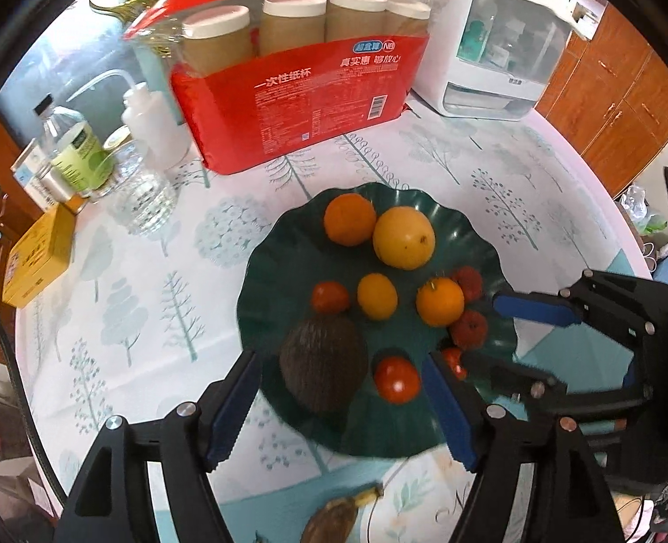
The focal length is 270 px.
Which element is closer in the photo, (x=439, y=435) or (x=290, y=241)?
(x=439, y=435)

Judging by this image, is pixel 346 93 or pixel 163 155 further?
pixel 163 155

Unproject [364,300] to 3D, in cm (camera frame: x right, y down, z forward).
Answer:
(2.3, 2.2, 20.5)

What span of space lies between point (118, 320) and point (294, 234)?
0.700 ft

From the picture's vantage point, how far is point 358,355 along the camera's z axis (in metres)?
0.174

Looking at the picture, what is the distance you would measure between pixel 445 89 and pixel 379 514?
50.9 cm

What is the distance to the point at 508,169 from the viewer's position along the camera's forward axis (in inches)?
12.58

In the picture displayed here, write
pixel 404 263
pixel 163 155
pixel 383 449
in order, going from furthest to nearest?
pixel 163 155 > pixel 404 263 > pixel 383 449

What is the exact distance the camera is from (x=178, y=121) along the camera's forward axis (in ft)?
0.926

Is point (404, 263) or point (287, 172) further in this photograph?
point (287, 172)

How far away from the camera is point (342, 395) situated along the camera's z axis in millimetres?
168

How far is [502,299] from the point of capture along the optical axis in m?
0.145

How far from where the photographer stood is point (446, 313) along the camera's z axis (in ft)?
0.649

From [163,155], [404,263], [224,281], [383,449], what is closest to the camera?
[383,449]

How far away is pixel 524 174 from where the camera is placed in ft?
1.045

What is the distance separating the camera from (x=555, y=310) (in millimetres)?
116

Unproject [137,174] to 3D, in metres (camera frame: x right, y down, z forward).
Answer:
(-0.200, -0.102, 0.210)

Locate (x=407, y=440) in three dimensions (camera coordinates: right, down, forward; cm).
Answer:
(5.6, 12.8, 17.3)

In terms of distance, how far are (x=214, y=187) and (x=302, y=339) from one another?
225 millimetres

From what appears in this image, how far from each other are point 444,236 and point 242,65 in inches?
9.56

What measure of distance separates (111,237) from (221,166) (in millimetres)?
174

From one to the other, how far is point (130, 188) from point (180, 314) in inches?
5.61

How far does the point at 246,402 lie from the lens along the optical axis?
0.303 ft
